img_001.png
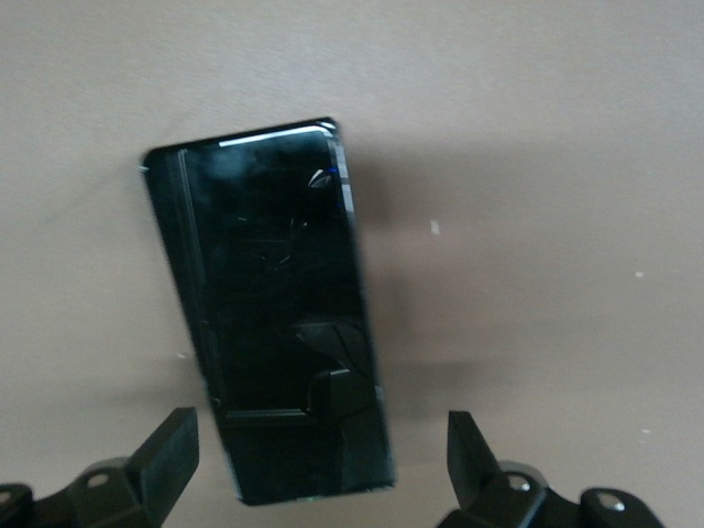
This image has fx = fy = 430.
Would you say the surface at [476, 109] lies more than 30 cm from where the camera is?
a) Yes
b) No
b
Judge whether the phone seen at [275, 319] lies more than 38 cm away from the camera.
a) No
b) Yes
a
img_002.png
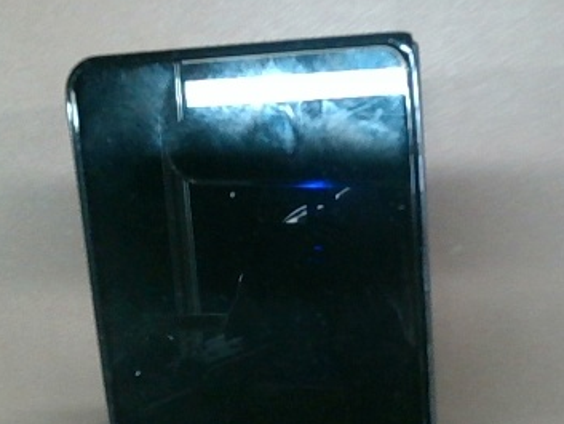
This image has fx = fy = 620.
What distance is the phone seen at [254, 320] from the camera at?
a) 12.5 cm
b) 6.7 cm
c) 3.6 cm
a
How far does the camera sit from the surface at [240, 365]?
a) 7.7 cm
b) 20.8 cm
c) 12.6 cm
c
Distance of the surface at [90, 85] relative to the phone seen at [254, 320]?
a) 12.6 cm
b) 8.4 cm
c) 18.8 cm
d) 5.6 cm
d
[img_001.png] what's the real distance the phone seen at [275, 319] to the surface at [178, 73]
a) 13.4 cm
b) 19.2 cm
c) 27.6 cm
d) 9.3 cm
d
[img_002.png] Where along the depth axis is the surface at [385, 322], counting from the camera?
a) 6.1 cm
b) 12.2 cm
b
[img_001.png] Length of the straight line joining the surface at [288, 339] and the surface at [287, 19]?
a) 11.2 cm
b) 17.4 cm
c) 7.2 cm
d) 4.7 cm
a
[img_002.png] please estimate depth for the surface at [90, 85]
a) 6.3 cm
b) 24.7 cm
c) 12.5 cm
c
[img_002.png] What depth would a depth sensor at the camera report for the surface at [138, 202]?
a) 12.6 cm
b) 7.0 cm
a
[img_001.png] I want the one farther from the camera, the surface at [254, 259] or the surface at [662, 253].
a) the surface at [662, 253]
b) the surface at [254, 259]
a
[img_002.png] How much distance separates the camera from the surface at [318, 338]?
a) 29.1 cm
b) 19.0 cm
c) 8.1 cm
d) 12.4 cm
d
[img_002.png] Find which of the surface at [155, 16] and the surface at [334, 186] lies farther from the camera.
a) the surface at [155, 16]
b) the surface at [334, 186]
a
